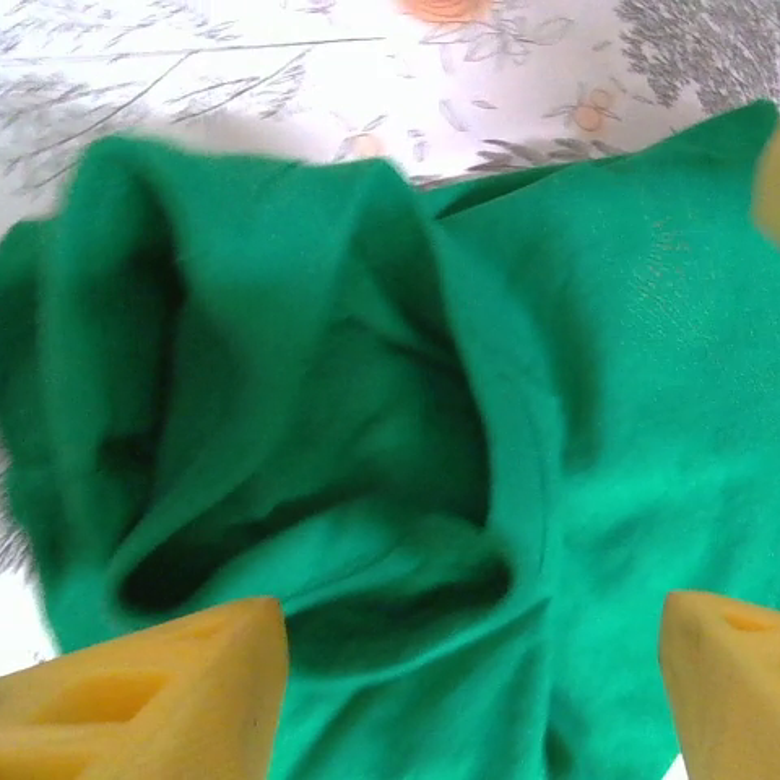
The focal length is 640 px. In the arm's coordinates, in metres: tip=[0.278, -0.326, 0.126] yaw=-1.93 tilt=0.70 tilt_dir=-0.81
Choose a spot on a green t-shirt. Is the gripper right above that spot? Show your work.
Green t-shirt: at (525, 486)
Going straight down, the gripper lands at: (377, 575)
Error right in the image ≈ 0.034 m
Error up in the image ≈ 0.021 m
Image right, in the arm's axes = (cos(yaw), sin(yaw)) = (cos(-1.93), sin(-1.93)) = (-0.352, -0.936)
Image up, in the arm's axes = (-sin(yaw), cos(yaw)) = (0.936, -0.352)
Move = error right × image right + error up × image up = 0.034 × (-0.352, -0.936) + 0.021 × (0.936, -0.352) = (0.008, -0.039) m
Goal = tip + move = (0.278, -0.326) + (0.008, -0.039) = (0.286, -0.365) m
Length of the move = √(0.008² + (-0.039)²) = 0.040 m
Lined up (within 0.02 m)? 0.040 ≥ 0.02, so no
